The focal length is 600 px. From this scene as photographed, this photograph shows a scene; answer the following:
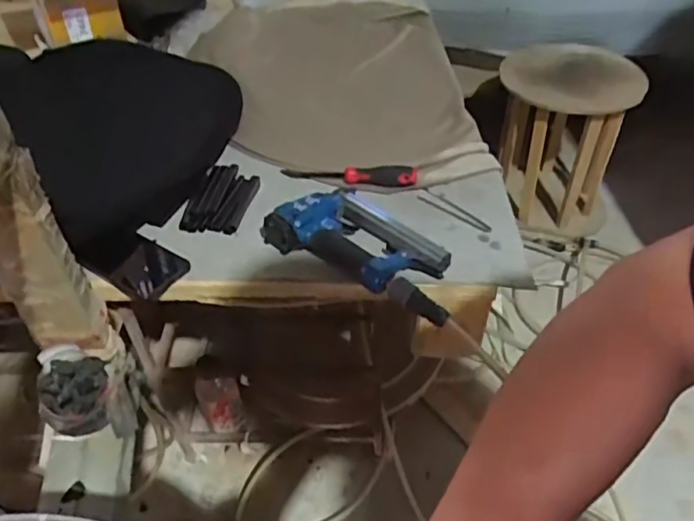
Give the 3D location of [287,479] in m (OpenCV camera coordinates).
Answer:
(-0.104, 0.380, 1.045)

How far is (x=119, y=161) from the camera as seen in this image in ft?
4.290

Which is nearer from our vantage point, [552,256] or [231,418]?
[231,418]

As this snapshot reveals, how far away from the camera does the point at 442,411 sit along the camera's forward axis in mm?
1159

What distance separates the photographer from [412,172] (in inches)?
33.24

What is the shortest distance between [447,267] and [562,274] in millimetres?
702

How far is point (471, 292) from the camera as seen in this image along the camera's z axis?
2.365 feet

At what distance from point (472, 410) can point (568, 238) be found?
0.492 metres

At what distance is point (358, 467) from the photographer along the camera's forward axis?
1.082 m

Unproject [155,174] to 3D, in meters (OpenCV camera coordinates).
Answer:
(-0.403, -0.181, 1.273)

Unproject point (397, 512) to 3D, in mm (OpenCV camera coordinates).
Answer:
(83, 412, 988)

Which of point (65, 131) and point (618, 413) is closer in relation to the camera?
point (618, 413)

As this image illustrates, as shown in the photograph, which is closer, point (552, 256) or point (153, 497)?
point (153, 497)

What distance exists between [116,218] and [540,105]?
95.5 centimetres

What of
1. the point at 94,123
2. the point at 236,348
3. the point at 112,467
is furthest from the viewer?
the point at 94,123

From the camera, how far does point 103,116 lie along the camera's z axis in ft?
4.167

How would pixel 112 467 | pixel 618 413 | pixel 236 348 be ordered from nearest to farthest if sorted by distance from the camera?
pixel 618 413 < pixel 112 467 < pixel 236 348

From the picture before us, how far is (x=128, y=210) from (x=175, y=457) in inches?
22.18

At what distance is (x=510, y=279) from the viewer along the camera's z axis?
28.32 inches

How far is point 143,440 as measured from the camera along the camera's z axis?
3.509 feet

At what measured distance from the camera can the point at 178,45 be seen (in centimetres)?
134.2

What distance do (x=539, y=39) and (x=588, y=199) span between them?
0.394 meters

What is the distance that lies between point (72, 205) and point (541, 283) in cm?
106.7
